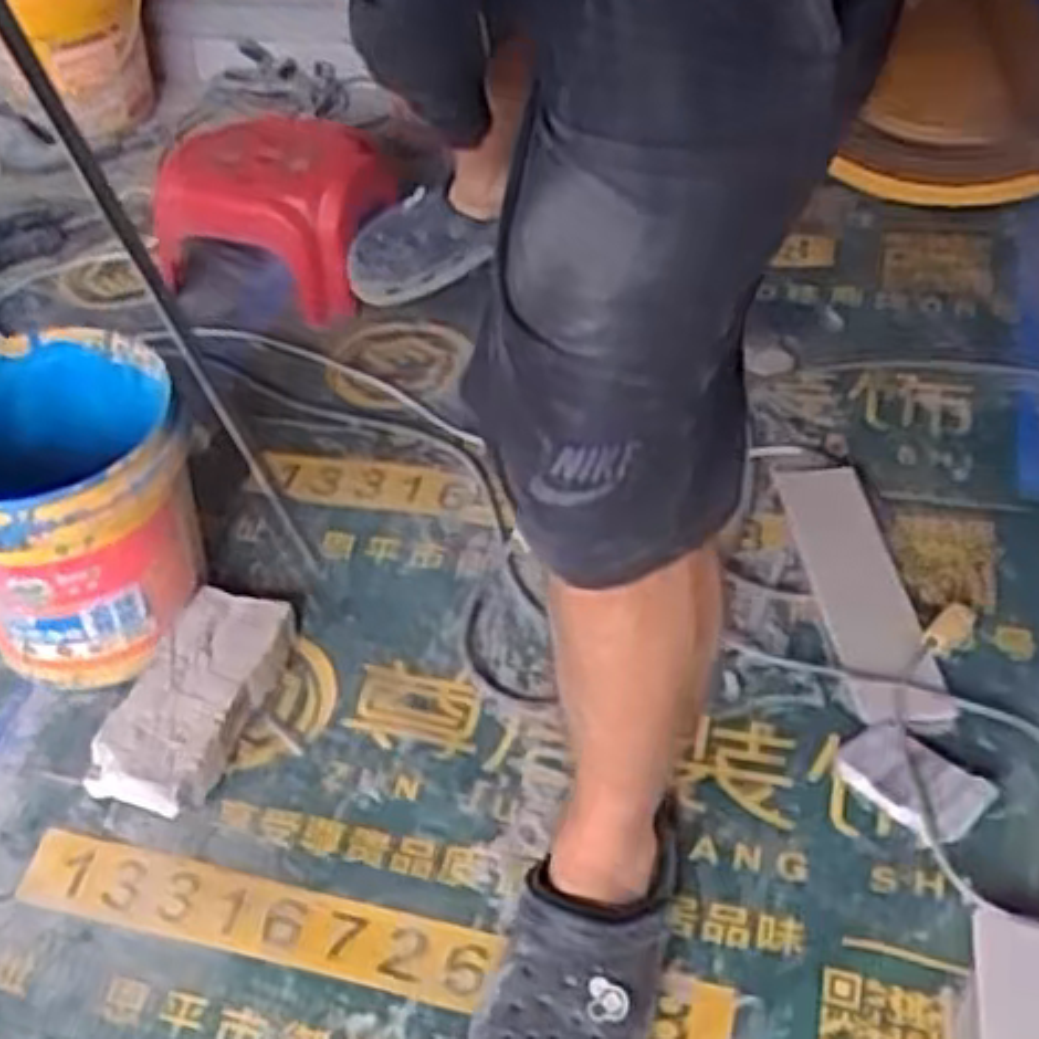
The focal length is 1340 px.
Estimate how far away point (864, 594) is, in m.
1.177
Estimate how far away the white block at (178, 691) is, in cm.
116.4
